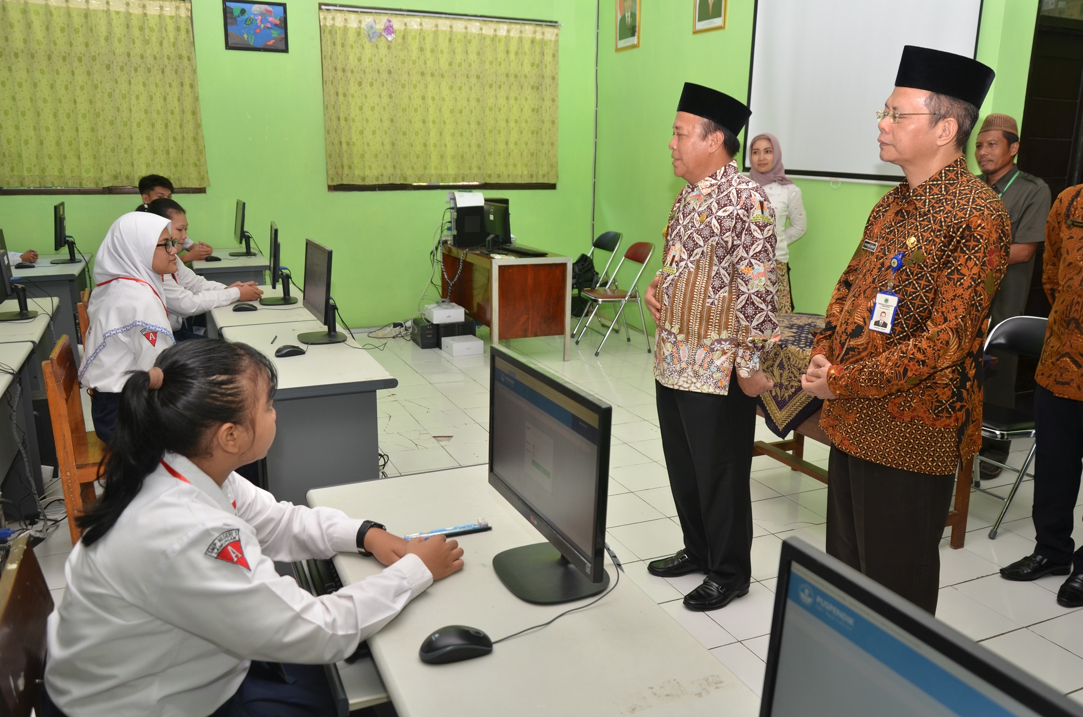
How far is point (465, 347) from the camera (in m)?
6.414
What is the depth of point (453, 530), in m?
1.809
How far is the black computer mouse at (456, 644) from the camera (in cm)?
134.7
